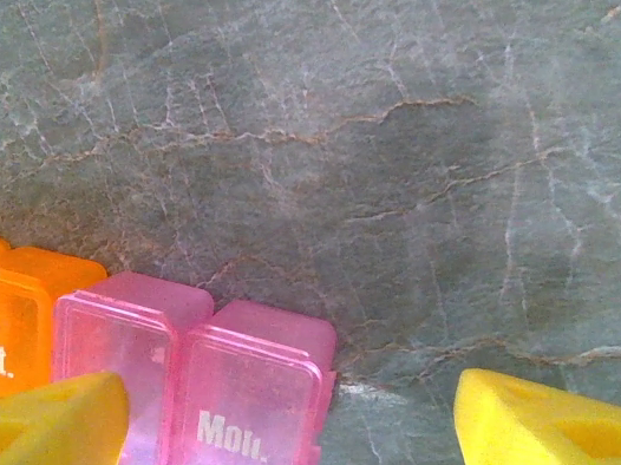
For this photo, is the spot at pixel (x=145, y=104) or the spot at pixel (x=597, y=447) closer to the camera?
the spot at pixel (x=597, y=447)

Report the point-to-point distance between the spot at pixel (x=85, y=5) and the spot at pixel (x=204, y=98). No need to be exact.
4cm

In this picture, how far from the camera is the spot at pixel (x=64, y=392)? No need to be exact.
8cm

how far away is the spot at pixel (x=85, y=5) from the camera in this shot
No need to be exact.
10cm

What's the z-distance of the spot at pixel (x=432, y=238) from the camera? No need to be exact.
10cm

How far apart, point to point, are the spot at pixel (x=597, y=447) and the spot at pixel (x=145, y=104)? No need to be exact.
11cm

